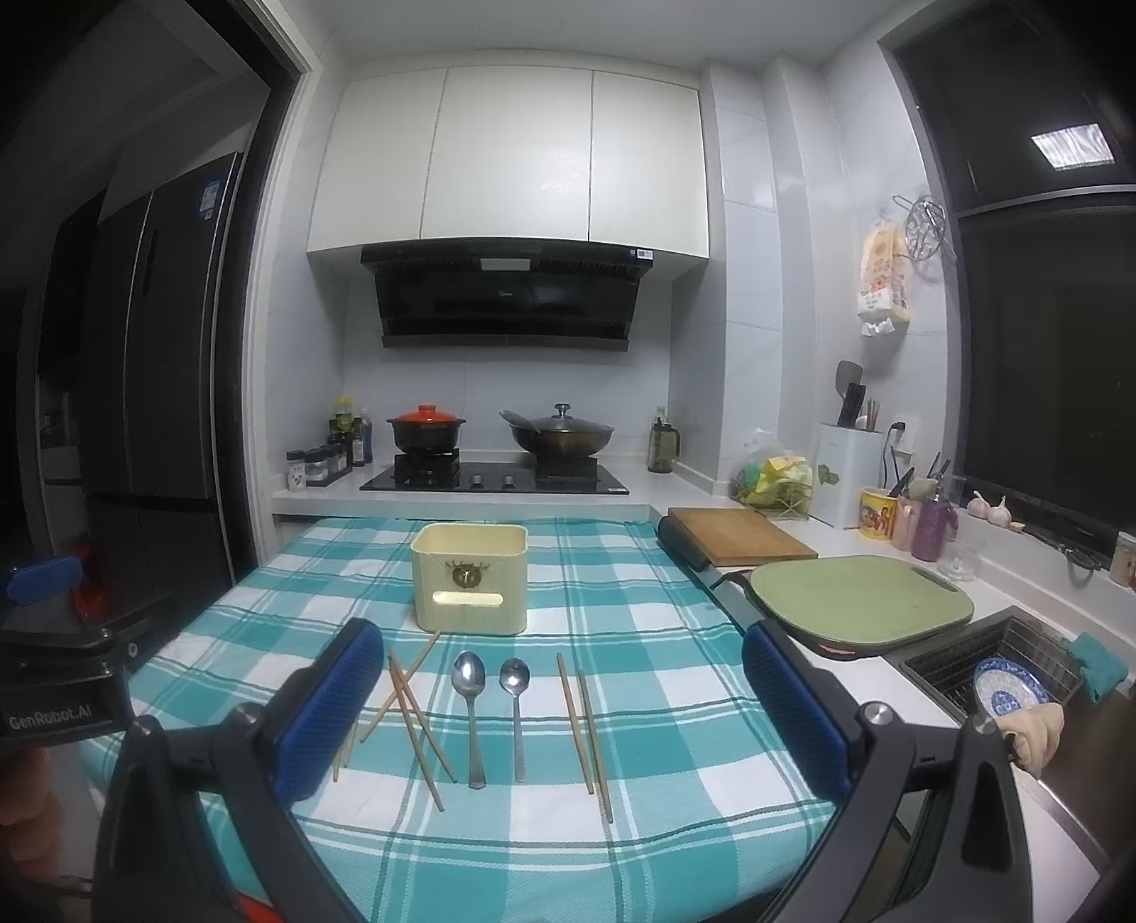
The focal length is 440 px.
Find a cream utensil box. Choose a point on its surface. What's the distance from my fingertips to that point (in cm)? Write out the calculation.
Where the fingertips would meet: pixel (564, 611), depth ≈ 12.9 cm
Cream utensil box: pixel (471, 569), depth ≈ 56.2 cm
Ahead = object depth - fingertip depth = 56.2 - 12.9 = 43.3 cm
Right of the fingertips ≈ -12.0 cm
Down from the fingertips ≈ 6.6 cm
Straight-line distance = sqrt(ahead^2 + right^2 + down^2) = sqrt(43.3^2 + (-12.0)^2 + 6.6^2) = 45.4 cm
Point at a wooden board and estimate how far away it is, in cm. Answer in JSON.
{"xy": [731, 537], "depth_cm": 78.6}
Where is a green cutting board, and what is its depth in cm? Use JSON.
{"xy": [865, 603], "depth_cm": 51.2}
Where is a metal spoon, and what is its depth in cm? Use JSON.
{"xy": [467, 674], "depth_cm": 46.8}
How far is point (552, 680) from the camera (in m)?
0.497
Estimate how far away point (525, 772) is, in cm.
34.6
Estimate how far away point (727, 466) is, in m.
1.192
